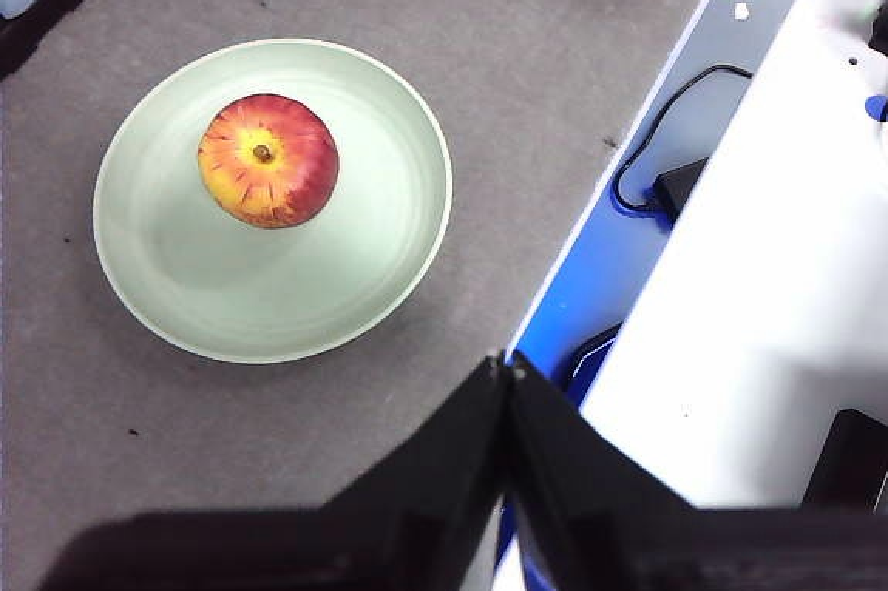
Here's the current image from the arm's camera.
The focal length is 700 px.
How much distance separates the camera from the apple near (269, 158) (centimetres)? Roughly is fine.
I'd estimate 36 centimetres.
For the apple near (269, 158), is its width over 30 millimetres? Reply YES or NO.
YES.
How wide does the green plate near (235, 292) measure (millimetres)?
About 198 millimetres across.
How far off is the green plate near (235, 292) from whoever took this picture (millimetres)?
The depth is 397 millimetres.
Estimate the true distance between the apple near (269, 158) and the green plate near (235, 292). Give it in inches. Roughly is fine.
My estimate is 3 inches.
